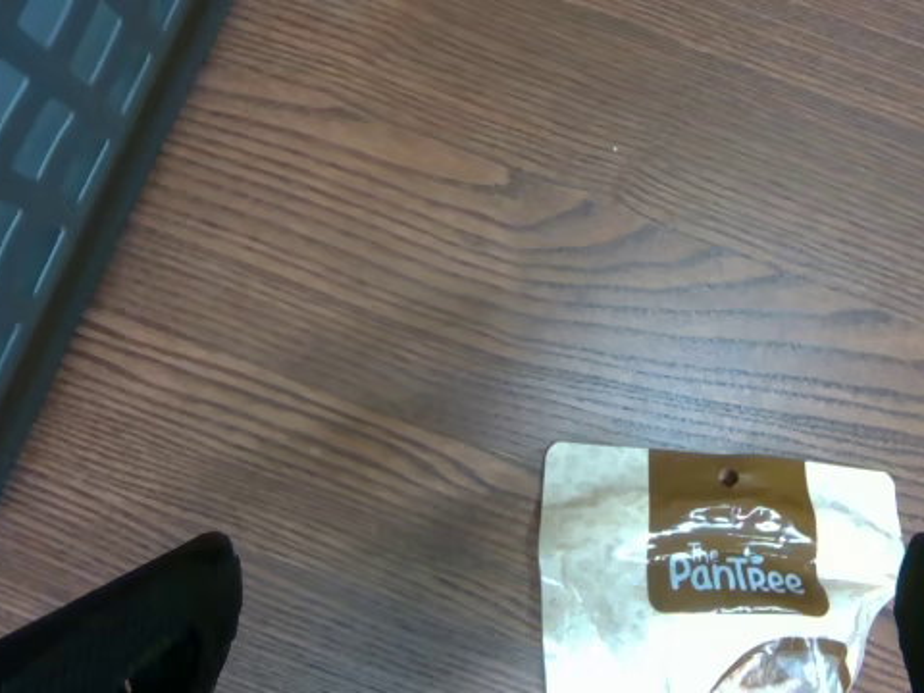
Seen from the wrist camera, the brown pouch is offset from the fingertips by 2.6in to the right.
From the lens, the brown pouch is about 9.7in away.
